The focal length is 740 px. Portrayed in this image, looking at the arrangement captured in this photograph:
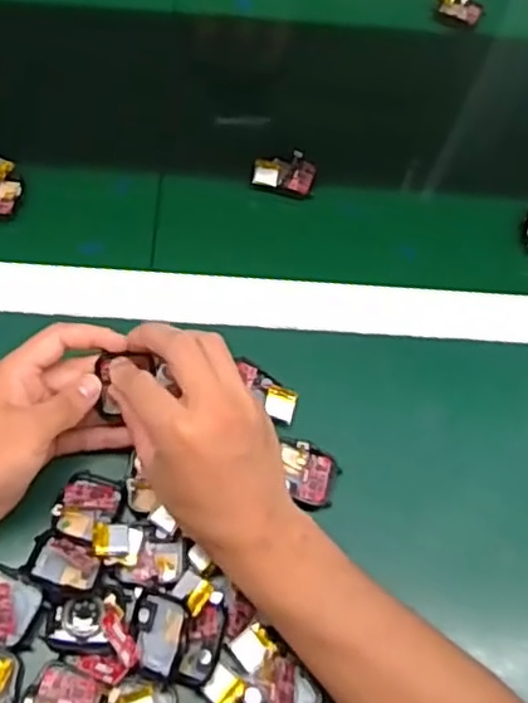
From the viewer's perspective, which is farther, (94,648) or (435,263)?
(435,263)

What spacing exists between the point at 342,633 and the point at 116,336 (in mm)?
204

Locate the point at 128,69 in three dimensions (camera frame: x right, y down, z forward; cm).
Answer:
(-22.6, -47.2, 118.9)

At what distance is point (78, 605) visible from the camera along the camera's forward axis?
1.396 ft

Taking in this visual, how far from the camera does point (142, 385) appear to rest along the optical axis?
15.82 inches

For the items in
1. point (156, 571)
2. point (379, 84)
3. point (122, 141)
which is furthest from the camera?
point (122, 141)

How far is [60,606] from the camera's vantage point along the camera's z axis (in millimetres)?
426

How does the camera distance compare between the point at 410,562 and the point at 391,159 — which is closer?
the point at 410,562

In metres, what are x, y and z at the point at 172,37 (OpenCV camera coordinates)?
(-0.150, -0.520, 1.173)

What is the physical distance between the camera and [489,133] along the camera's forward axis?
0.889 metres

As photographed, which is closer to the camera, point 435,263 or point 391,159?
point 435,263

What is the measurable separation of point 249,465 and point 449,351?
0.657ft

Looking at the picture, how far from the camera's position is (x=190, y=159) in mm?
1253

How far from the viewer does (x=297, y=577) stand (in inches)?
15.64

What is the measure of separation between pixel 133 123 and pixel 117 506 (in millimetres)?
934

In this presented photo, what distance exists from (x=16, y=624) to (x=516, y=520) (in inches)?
12.12

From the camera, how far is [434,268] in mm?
605

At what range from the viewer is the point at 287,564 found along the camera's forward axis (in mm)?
399

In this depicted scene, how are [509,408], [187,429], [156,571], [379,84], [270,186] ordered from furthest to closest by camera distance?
[379,84], [270,186], [509,408], [156,571], [187,429]

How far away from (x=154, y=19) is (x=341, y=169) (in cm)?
39.4

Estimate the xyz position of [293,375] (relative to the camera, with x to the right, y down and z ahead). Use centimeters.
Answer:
(1.9, 1.5, 51.6)

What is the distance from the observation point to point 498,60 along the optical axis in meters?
0.852

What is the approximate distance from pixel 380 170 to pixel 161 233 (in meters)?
0.709
